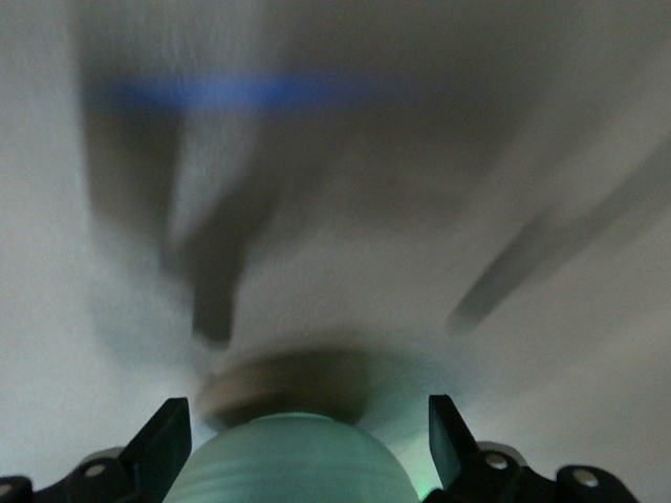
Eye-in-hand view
distance from camera to pixel (65, 177) (cm)? Format: JSON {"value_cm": 10.0}
Could you tell me how far apart pixel (558, 339) and pixel (382, 432) really are (cm)? Format: JSON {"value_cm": 10.9}
what depth is pixel (255, 57) at
Answer in cm. Format: JSON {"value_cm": 8.2}
Find out if pixel (382, 432) is farther than 50 cm from the camera
Format: JSON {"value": false}
Which is closer to the camera if you compare pixel (577, 384) and pixel (444, 189)? Format: JSON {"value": "pixel (444, 189)"}
Which of the two, pixel (558, 339) or pixel (493, 268), is further from the camera? Format: JSON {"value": "pixel (558, 339)"}
